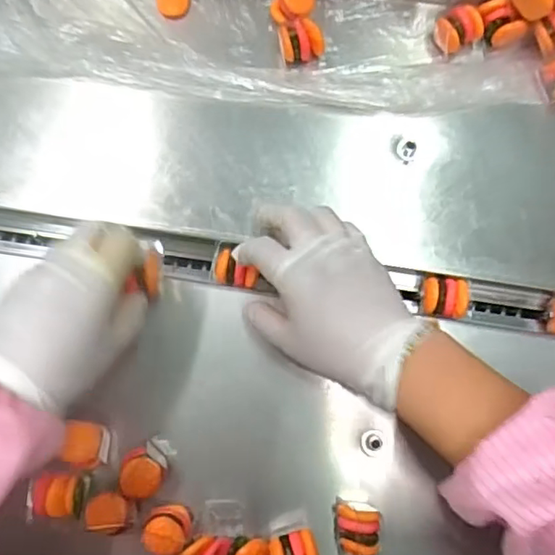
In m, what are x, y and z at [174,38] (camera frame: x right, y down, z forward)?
(-0.085, -0.196, 0.476)

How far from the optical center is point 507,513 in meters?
0.297

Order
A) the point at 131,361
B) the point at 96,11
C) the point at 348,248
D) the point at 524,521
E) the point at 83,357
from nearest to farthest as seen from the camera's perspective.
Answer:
1. the point at 524,521
2. the point at 83,357
3. the point at 348,248
4. the point at 131,361
5. the point at 96,11

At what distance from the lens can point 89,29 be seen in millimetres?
477

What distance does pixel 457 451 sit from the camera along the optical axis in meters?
0.327

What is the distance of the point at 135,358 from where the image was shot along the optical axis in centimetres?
43.7

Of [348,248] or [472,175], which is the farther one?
[472,175]

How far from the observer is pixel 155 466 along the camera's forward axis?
15.63 inches

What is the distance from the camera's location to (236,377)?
0.445 metres

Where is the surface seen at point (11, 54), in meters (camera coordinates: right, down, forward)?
(-0.216, -0.181, 0.471)

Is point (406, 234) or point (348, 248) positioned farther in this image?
point (406, 234)

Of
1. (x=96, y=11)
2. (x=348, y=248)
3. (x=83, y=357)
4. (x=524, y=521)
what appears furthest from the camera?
(x=96, y=11)

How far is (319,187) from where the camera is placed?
0.460 metres

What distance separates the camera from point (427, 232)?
45.5cm

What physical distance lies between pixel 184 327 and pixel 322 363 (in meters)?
0.128

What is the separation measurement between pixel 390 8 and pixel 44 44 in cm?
28.5

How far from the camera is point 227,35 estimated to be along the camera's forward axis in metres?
0.476

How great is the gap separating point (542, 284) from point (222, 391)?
0.261m

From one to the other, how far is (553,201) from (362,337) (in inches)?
8.74

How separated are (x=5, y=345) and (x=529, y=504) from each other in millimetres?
289

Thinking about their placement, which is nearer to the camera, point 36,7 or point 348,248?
point 348,248

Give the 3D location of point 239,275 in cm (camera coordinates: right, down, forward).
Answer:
(-2.9, -0.1, 44.6)

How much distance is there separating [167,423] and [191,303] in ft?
0.299
